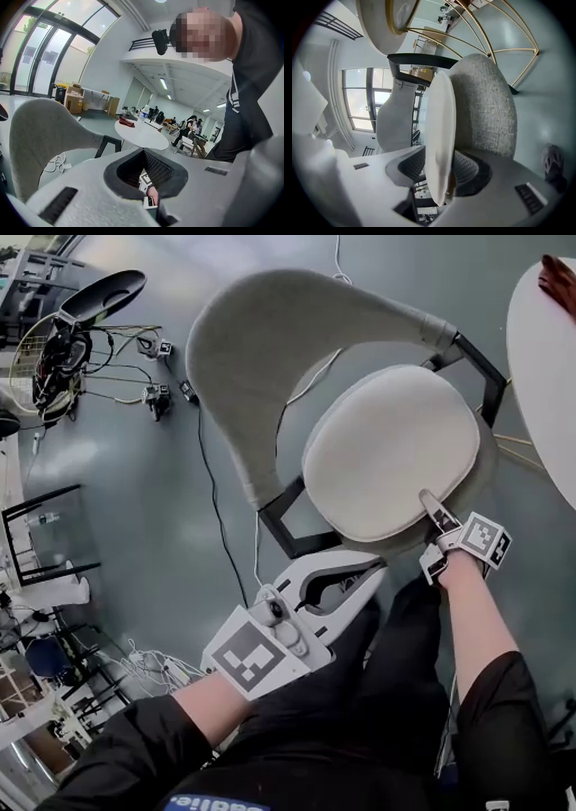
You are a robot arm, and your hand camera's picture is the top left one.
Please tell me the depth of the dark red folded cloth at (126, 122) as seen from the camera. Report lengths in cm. 57.7 cm.
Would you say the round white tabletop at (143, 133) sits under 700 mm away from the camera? Yep.
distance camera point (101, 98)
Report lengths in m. 2.407 m.
